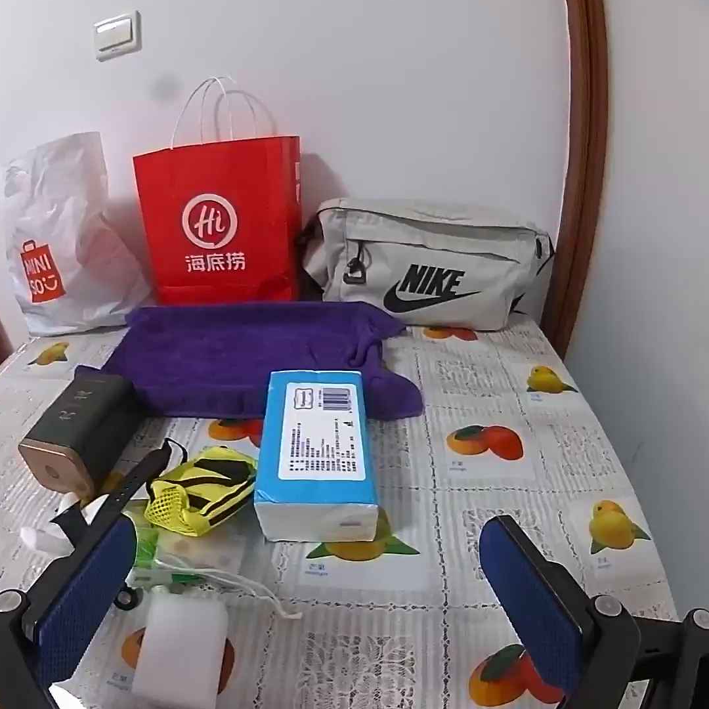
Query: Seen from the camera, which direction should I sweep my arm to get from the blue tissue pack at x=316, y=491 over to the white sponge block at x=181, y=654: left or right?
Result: Left
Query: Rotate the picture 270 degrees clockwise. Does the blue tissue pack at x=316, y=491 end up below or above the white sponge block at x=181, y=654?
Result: Above
